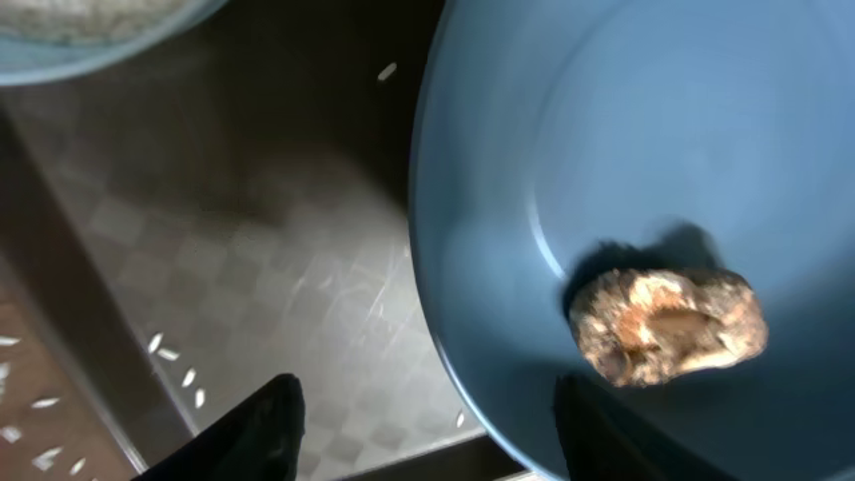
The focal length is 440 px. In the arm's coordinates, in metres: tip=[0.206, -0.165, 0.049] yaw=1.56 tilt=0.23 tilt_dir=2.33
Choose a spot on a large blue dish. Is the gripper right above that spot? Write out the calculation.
Large blue dish: at (628, 118)
Going straight down, the gripper lands at: (401, 292)
Error right in the image: about 0.071 m
Error up in the image: about 0.058 m
Image right, in the arm's axes = (cos(yaw), sin(yaw)) = (cos(1.56), sin(1.56)) = (0.011, 1.000)
Image up, in the arm's axes = (-sin(yaw), cos(yaw)) = (-1.000, 0.011)
Move = error right * image right + error up * image up = 0.071 * (0.011, 1.000) + 0.058 * (-1.000, 0.011) = (-0.057, 0.072) m
New position = tip + move = (0.206, -0.165) + (-0.057, 0.072) = (0.149, -0.093) m
Distance to move = sqrt((-0.057)^2 + 0.072^2) = 0.092 m
Lined up (within 0.02 m)? 0.092 >= 0.02, so no
